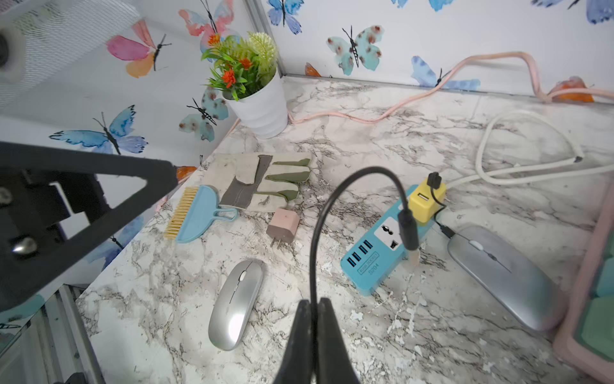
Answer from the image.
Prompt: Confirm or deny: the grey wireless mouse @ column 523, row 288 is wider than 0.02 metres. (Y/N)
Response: Y.

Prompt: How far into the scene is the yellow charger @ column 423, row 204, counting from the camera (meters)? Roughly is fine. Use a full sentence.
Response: The depth of the yellow charger @ column 423, row 204 is 0.25 metres.

